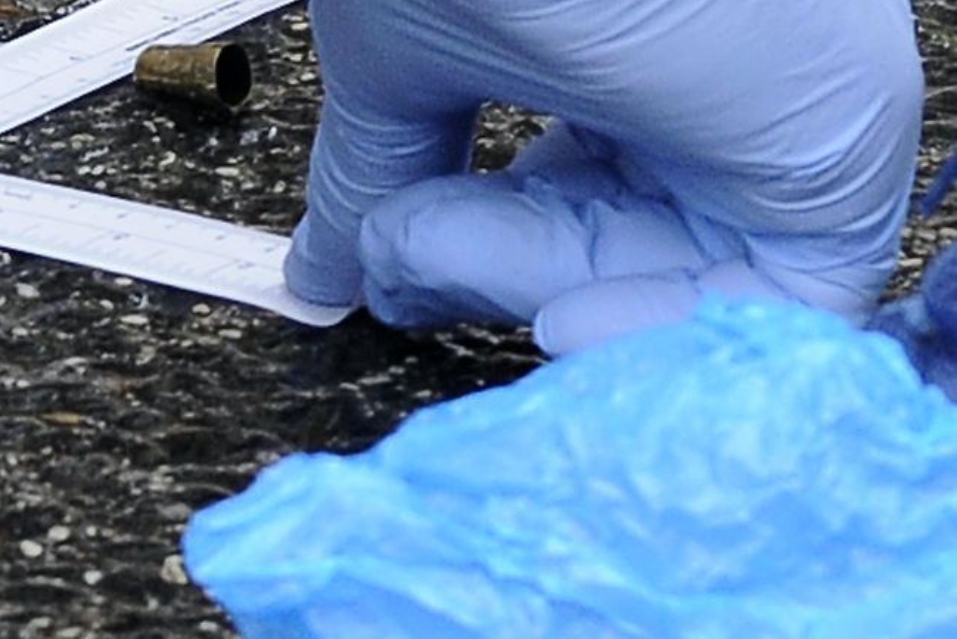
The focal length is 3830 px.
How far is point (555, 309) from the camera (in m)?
0.64
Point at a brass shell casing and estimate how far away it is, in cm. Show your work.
Pixel: (196, 73)
Endpoints: (134, 67), (251, 80)
Size in pixels = √((251 - 134)² + (80 - 67)²) = 118 px
Physical size ≈ 2.4 cm
Depth = focal length × physical size / size in pixels = 3830 × 2.4 / 118 = 77.9 cm
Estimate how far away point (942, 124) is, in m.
0.75
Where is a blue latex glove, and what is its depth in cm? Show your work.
Pixel: (631, 67)
Endpoints: (313, 25), (914, 155)
Size in pixels = √((914 - 313)² + (155 - 25)²) = 615 px
Physical size ≈ 10.0 cm
Depth = focal length × physical size / size in pixels = 3830 × 10.0 / 615 = 62.3 cm
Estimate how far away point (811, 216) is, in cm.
62.7
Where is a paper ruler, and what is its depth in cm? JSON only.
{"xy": [21, 92], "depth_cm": 81.1}
